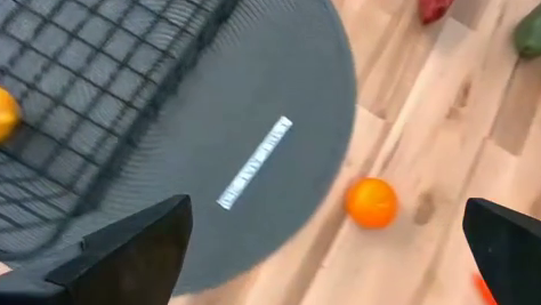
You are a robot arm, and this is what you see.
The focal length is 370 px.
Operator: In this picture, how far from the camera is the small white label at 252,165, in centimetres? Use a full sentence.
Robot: Along the camera's viewing axis, the small white label at 252,165 is 33.3 cm out.
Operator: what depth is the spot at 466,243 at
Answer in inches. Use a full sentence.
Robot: The spot at 466,243 has a depth from the camera of 13.2 in.
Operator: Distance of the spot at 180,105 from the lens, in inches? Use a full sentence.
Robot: Measured from the camera, the spot at 180,105 is 13.3 in away.
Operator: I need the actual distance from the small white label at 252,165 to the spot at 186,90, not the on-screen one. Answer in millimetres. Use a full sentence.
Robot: A straight line from the small white label at 252,165 to the spot at 186,90 would be 90 mm long.
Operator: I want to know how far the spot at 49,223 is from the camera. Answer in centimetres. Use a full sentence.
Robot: The depth of the spot at 49,223 is 31.2 cm.
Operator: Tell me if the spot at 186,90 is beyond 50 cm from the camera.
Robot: no
